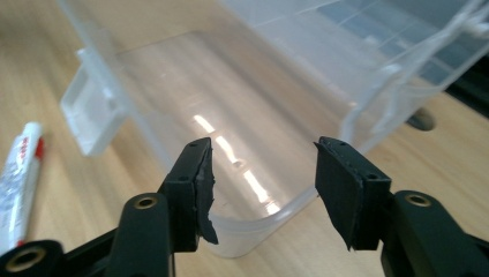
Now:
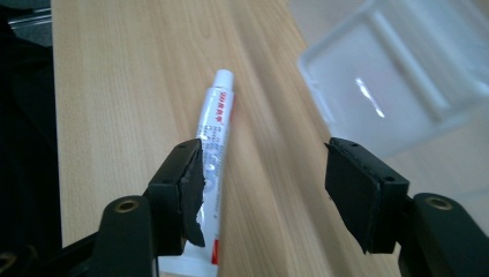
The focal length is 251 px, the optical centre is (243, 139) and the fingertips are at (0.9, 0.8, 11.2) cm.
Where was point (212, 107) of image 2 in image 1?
[17, 149]
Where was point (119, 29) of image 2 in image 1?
out of view
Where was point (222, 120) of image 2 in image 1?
[25, 156]
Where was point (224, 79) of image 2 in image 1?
[30, 128]
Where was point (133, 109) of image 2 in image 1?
out of view
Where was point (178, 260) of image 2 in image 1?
out of view
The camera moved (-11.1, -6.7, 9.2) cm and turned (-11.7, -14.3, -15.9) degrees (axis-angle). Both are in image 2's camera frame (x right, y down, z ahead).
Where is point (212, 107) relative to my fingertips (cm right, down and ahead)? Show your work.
Same point in image 1: (17, 149)
Lens distortion: small
Corrected for the turn = (17, 149) rotated by (11.7, 14.3, 15.9) degrees = (117, 54)
Disparity in x = 117 − 212 = -95 px
Pixels from centre = 117 − 243 = -126 px
Depth = (focal length × move right − pixels from centre × move ahead) ÷ disparity = (251 × (-11.1) − (-126) × 9.2) ÷ (-95) = (-2786.1 − (-1159.2)) ÷ (-95) = -1626.9 ÷ (-95) = 17.1 cm
Right of the camera = (x − centre x) × depth ÷ focal length = (212 − 243) × 17.1 ÷ 251 = -2.1 cm
Down from the camera = (y − centre y) × depth ÷ focal length = (107 − 139) × 17.1 ÷ 251 = -2.2 cm
Offset = (right, down, depth) − fingertips = (-2.1, -2.2, 17.1) − (0.9, 0.8, 11.2) = (-3.0, -3.0, 5.9) cm
Between the fingers? no
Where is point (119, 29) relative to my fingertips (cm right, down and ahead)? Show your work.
Same point in image 1: out of view, so can't triangulate
Depth ≈ 21.6 cm
Right of the camera ≈ -10.8 cm
Down from the camera ≈ -9.6 cm
Offset = (right, down, depth) − fingertips = (-10.8, -9.6, 21.6) − (0.9, 0.8, 11.2) = (-11.7, -10.4, 10.4) cm
Between the fingers? no
